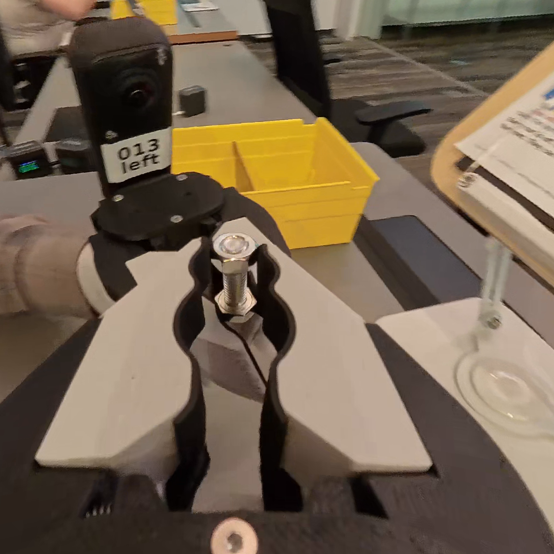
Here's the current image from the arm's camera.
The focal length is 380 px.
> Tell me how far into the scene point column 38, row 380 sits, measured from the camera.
The camera is separated from point column 38, row 380 by 7.1 cm.
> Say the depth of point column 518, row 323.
In camera coordinates, point column 518, row 323 has a depth of 44.8 cm.
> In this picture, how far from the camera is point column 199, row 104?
In camera coordinates, point column 199, row 104 has a depth of 101.0 cm.
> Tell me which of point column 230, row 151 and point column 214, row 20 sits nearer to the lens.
Between point column 230, row 151 and point column 214, row 20, the one that comes first in depth is point column 230, row 151.
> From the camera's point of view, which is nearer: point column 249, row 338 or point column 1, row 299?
Measured from the camera, the closer of point column 249, row 338 and point column 1, row 299 is point column 249, row 338.
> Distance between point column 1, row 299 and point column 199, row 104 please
The vector from point column 1, row 299 to point column 199, row 104 has a length of 83.2 cm.
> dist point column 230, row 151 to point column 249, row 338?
Point column 230, row 151 and point column 249, row 338 sit about 51.2 cm from each other.
